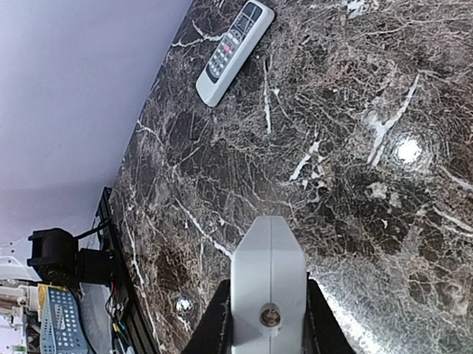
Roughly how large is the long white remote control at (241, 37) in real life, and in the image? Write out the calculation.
Real size ≈ 13.3 cm
Edges: (201, 98), (264, 4)
Size in pixels = √((264 − 201)² + (98 − 4)²) = 113 px
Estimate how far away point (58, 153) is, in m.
0.556
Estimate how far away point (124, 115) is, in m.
0.609
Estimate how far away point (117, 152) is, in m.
0.628
